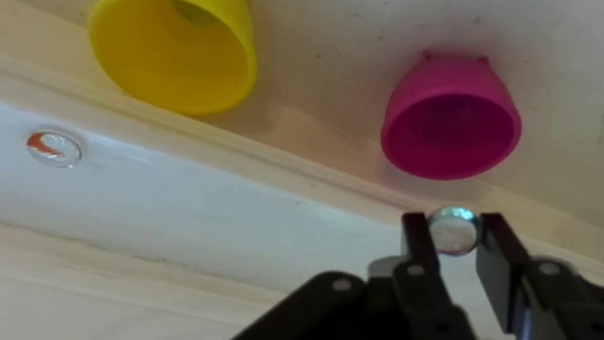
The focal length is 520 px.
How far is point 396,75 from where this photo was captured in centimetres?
23.7

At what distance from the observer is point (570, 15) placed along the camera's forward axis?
202mm

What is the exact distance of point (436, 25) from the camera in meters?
0.213

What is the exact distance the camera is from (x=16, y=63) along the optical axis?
0.598 ft

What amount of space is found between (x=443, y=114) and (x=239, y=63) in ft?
0.316

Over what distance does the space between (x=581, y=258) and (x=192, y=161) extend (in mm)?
238

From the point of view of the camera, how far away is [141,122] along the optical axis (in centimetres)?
18.3

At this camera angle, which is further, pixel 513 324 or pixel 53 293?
pixel 53 293

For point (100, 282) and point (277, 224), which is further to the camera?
point (100, 282)

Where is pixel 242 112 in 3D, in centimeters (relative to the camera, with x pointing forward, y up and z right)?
(25.6, 2.7, -2.8)

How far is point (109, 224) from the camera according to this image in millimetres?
222

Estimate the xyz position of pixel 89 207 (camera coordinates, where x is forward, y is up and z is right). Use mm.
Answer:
(213, -15, -82)

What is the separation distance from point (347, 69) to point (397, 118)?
1.85 inches

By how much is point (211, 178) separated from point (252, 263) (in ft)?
0.209

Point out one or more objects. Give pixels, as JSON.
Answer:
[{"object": "small shiny glass bead", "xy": [453, 241]}, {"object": "window sill", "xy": [224, 212]}]

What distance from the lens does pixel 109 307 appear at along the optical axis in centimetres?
23.3

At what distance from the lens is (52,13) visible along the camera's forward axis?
0.755 ft

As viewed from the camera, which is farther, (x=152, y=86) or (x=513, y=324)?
(x=152, y=86)
